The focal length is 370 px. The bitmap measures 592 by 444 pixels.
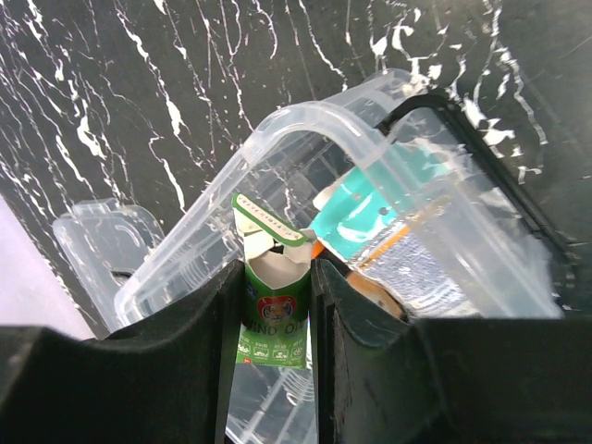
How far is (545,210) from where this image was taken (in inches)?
8.16

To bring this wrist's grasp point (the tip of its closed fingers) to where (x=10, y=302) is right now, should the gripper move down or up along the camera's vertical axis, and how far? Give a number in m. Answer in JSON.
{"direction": "down", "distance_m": 0.096}

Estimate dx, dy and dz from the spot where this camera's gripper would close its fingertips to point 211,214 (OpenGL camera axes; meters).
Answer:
(-0.031, 0.022, -0.017)

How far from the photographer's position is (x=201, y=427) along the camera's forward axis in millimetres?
72

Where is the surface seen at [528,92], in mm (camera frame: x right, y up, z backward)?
(119, 68, -185)

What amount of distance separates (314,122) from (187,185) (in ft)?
0.78

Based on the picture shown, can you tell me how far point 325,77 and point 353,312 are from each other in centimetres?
18.1

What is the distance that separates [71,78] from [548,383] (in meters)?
0.41

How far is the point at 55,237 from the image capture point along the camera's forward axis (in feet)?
1.62

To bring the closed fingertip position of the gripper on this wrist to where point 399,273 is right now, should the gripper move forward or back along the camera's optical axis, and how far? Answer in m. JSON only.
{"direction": "forward", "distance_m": 0.061}

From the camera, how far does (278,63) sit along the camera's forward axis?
0.24m

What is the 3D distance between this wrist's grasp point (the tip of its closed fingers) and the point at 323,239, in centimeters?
7.6

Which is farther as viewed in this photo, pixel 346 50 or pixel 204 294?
pixel 346 50

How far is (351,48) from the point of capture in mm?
213

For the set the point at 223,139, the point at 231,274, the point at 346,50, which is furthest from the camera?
the point at 223,139

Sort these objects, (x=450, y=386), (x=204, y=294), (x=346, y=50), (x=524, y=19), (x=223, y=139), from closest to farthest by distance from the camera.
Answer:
(x=450, y=386) < (x=204, y=294) < (x=524, y=19) < (x=346, y=50) < (x=223, y=139)

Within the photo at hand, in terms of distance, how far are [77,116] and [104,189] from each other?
0.08 metres

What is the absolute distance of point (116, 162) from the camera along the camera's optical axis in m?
0.36

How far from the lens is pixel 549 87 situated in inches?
7.09

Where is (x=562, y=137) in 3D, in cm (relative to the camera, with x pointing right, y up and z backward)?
(13.9, 4.6, -18.7)

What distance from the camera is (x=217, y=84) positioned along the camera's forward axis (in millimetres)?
265

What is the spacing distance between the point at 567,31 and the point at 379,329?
0.18 m

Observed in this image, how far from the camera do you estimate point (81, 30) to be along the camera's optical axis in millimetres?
299

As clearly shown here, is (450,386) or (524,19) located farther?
(524,19)

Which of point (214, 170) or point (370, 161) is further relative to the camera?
point (214, 170)

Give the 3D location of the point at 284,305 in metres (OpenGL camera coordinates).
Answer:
(-0.005, -0.030, -0.137)

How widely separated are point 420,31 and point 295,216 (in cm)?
15.3
